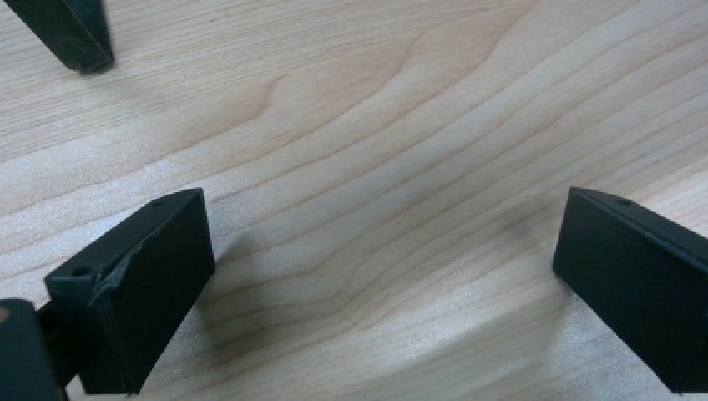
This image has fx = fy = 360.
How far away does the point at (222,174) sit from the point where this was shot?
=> 112 millimeters
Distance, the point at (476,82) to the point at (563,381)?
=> 96 millimeters
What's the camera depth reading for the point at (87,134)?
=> 117 millimeters
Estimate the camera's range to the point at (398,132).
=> 119 millimeters
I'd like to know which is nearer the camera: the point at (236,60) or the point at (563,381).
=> The point at (563,381)
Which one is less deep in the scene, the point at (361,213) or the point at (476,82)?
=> The point at (361,213)
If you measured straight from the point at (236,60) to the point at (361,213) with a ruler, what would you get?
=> 74 millimeters
